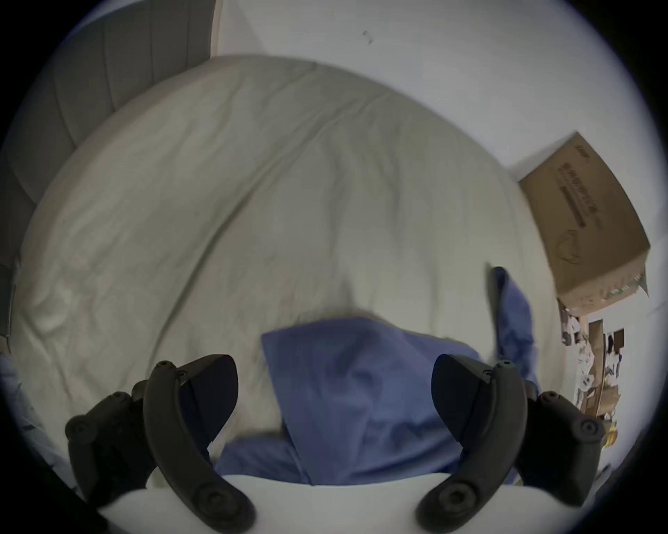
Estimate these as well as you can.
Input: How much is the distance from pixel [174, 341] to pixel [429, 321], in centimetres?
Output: approximately 22.3 cm
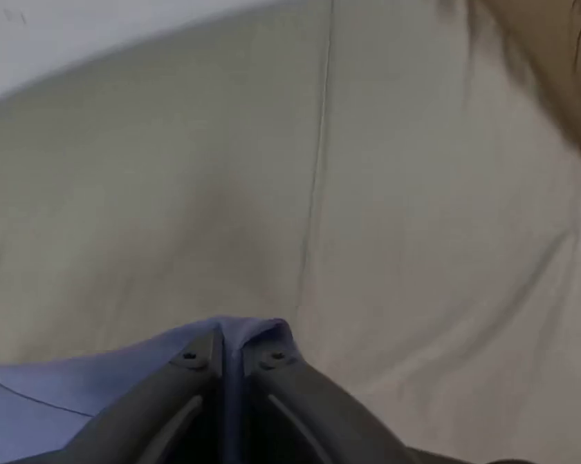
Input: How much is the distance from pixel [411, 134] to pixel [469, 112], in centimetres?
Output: approximately 9.0 cm
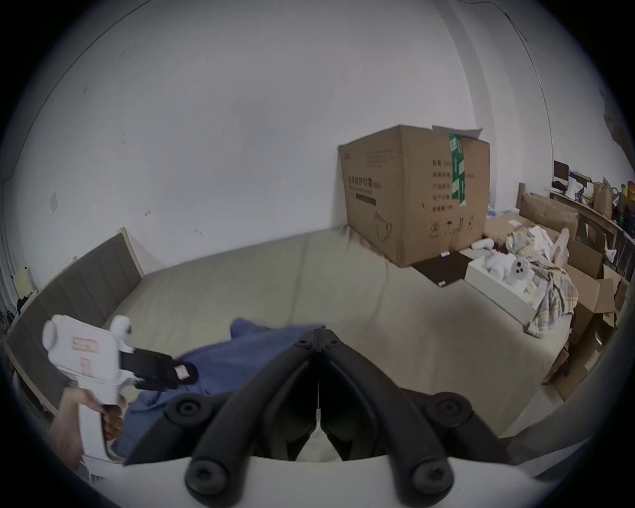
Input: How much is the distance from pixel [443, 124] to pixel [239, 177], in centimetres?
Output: approximately 153.7 cm
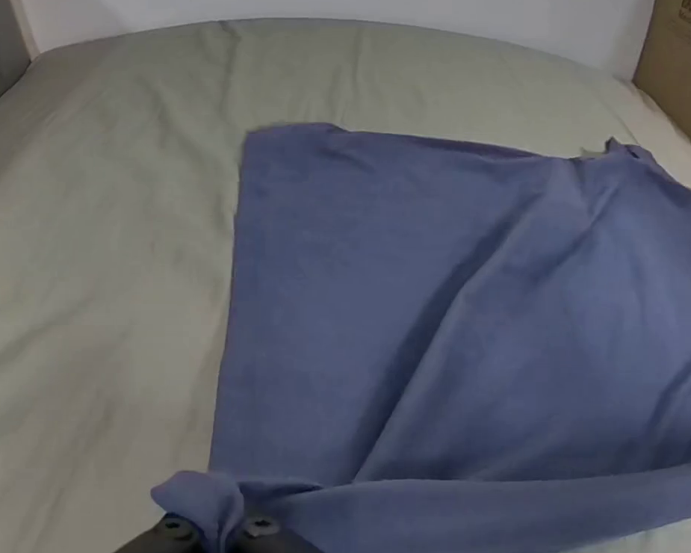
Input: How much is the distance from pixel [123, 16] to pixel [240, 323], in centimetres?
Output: approximately 85.0 cm
